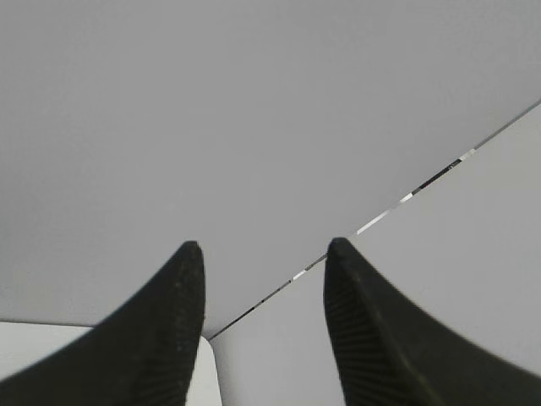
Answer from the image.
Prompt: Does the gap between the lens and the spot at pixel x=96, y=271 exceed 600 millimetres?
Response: No.

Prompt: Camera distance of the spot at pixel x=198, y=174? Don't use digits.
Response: Two hundred ninety-six millimetres.

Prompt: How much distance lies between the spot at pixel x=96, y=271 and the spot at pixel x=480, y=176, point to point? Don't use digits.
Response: Three hundred forty-five millimetres.

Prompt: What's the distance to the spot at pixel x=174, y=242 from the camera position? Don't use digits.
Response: Three hundred fifty-seven millimetres.

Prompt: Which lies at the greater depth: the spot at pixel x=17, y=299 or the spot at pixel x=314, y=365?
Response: The spot at pixel x=314, y=365.

